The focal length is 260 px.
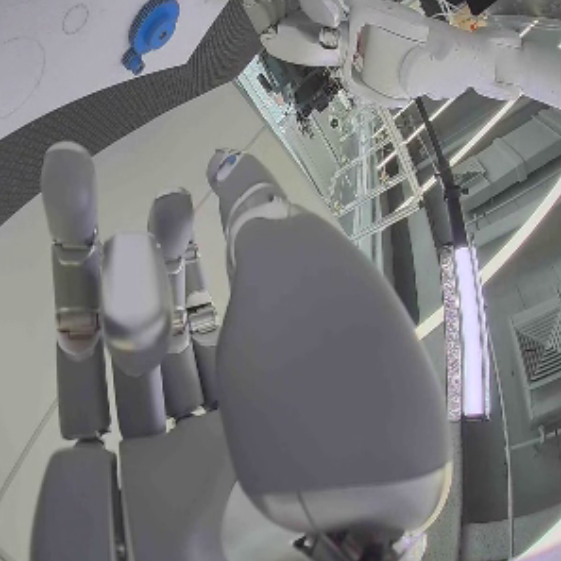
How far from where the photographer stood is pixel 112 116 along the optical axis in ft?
0.893

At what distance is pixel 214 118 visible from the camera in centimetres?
98.7

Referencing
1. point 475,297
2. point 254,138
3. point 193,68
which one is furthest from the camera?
point 254,138

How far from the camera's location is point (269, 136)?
1.216m

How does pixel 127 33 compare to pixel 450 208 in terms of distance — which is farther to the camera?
pixel 450 208

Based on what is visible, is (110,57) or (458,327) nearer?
(110,57)

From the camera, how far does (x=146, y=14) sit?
16.2 centimetres

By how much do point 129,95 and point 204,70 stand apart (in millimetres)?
222

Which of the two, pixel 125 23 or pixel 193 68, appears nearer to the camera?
pixel 125 23

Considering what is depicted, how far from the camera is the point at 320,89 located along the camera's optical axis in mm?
1549

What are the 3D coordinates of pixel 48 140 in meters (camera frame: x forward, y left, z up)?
(0.181, 0.244, 0.116)

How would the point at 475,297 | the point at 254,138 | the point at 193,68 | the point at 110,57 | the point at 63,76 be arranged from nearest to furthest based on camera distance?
the point at 63,76 < the point at 110,57 < the point at 193,68 < the point at 475,297 < the point at 254,138

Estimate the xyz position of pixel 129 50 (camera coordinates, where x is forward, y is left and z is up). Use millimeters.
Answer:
(189, 152, 191)

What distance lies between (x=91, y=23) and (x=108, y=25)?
0.021 meters

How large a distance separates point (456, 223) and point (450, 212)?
0.032 meters

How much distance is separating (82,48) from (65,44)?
0.073ft

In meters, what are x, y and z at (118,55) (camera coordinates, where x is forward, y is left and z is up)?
(0.184, 0.162, 0.184)

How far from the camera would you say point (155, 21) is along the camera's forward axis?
17.4 cm

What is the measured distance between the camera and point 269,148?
121.8cm

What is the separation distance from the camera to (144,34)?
17.6cm

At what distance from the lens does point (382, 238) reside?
3.270 metres

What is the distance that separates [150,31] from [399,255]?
342.5cm

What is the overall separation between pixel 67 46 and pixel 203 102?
3.137ft
